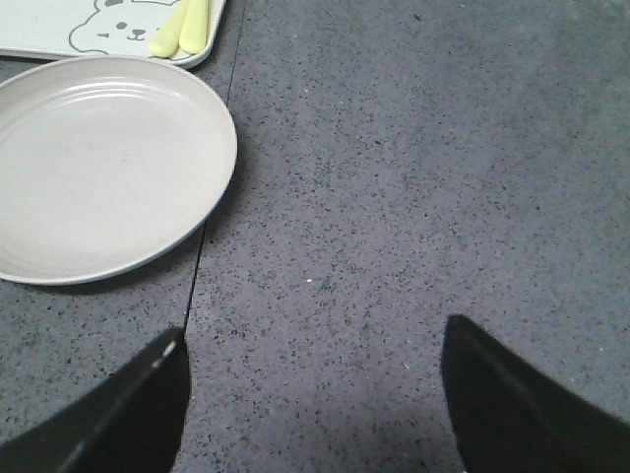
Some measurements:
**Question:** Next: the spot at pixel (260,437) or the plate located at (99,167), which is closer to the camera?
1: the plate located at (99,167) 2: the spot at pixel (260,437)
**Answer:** 2

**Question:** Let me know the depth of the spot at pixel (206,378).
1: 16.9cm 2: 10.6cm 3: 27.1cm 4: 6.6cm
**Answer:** 3

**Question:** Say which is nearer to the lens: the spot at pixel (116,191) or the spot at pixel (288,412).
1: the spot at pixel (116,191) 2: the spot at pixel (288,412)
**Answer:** 2

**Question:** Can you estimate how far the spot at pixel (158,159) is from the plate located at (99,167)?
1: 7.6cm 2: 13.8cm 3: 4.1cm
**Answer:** 3

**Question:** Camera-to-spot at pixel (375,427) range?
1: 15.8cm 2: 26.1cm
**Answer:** 2

